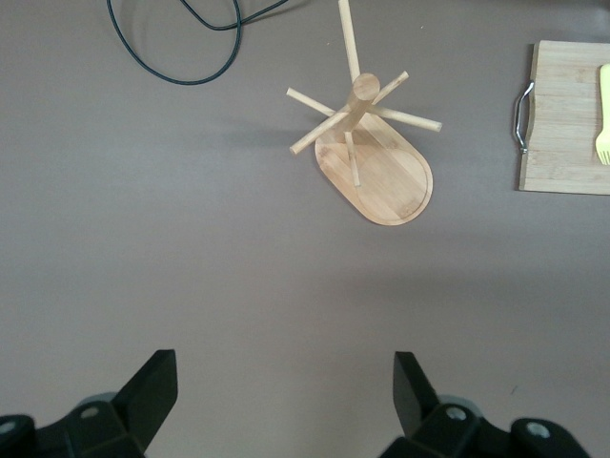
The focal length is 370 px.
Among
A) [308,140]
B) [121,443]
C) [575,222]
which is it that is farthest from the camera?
[575,222]

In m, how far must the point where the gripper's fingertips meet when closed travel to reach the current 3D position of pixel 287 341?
0.510

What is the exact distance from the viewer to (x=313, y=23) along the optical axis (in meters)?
0.602

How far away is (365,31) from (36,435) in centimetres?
65.5

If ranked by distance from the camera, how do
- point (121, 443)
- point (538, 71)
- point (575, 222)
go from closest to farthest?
point (121, 443) → point (538, 71) → point (575, 222)

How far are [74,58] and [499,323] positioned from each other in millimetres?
858

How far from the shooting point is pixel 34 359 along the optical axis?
0.659 meters

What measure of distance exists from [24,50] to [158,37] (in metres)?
0.222

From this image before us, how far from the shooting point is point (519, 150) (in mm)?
621

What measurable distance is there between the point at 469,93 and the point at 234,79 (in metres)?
0.391

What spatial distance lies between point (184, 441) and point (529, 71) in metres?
0.888

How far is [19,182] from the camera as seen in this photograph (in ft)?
2.055

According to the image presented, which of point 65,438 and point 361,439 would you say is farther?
point 361,439

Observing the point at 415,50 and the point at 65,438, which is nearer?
the point at 65,438

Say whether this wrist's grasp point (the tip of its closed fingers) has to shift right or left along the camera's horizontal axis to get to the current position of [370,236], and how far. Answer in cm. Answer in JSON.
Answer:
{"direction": "right", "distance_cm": 11.8}

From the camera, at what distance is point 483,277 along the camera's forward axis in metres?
0.645

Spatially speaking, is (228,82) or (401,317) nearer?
(228,82)

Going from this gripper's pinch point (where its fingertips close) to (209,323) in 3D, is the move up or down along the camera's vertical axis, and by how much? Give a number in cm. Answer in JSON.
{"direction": "down", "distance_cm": 9.8}

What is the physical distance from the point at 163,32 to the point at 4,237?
44.4 cm

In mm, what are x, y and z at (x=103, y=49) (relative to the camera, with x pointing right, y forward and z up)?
(-338, 605, 304)

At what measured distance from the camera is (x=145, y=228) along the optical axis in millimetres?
635

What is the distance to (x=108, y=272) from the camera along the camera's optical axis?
643 mm

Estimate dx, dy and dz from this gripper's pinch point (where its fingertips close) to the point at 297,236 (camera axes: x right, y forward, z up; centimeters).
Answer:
(-0.7, 47.3, 5.7)

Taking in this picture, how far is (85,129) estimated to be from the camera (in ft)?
2.028

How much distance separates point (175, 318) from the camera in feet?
2.139

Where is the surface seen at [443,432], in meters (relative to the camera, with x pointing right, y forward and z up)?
(0.036, 0.097, -0.053)

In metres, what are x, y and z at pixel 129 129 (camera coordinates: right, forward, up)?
(-0.301, 0.619, 0.175)
